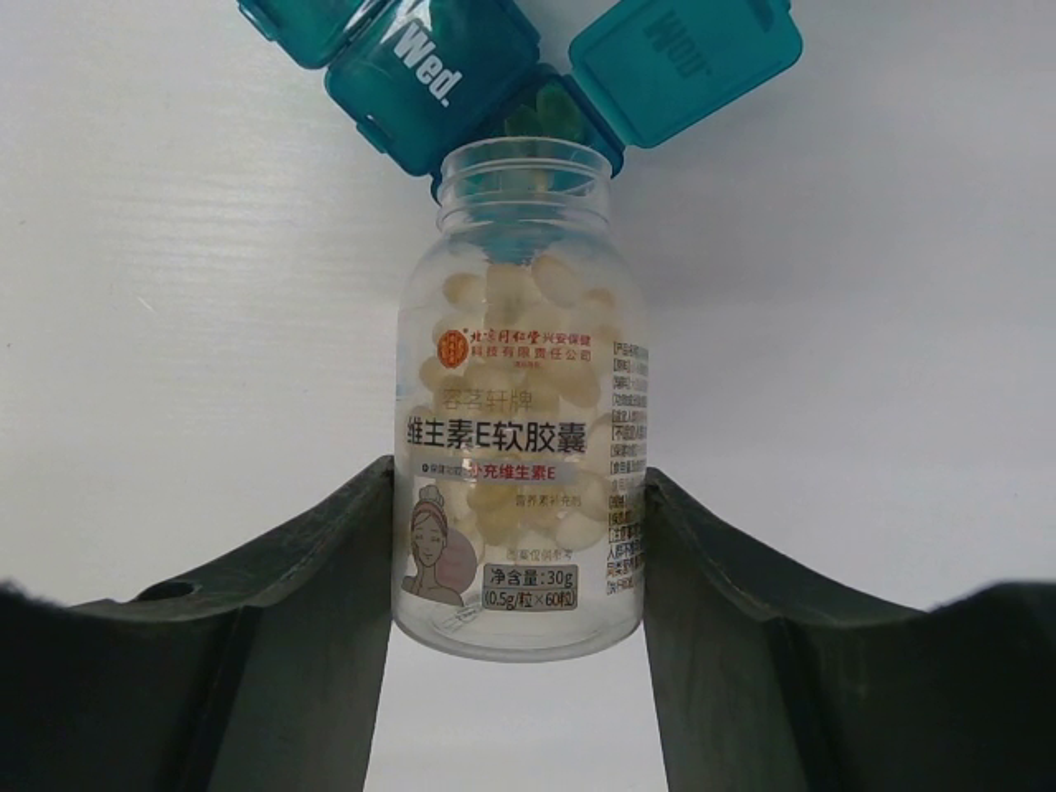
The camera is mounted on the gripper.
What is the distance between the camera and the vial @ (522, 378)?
10.9 centimeters
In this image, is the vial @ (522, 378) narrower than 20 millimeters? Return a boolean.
false
